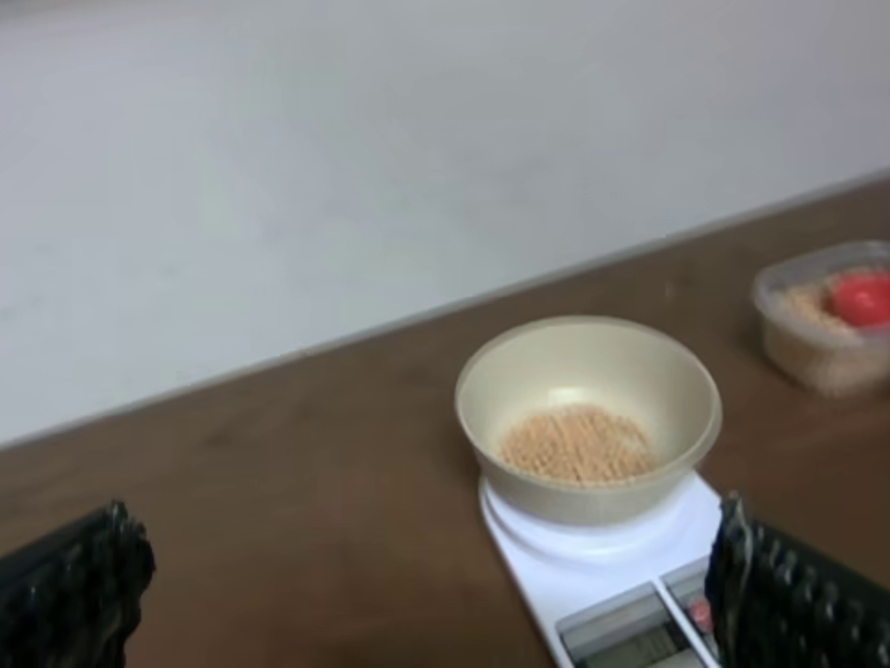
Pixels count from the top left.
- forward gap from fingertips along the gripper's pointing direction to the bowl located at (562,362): 33.8 centimetres.
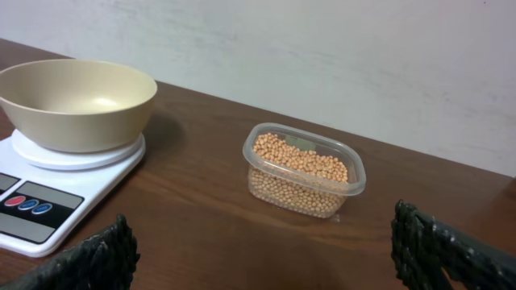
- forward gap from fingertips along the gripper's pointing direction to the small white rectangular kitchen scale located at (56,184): 16.1 centimetres.
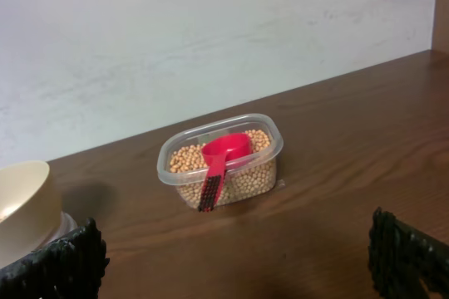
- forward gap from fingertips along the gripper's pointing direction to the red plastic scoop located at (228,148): 25.0 centimetres.
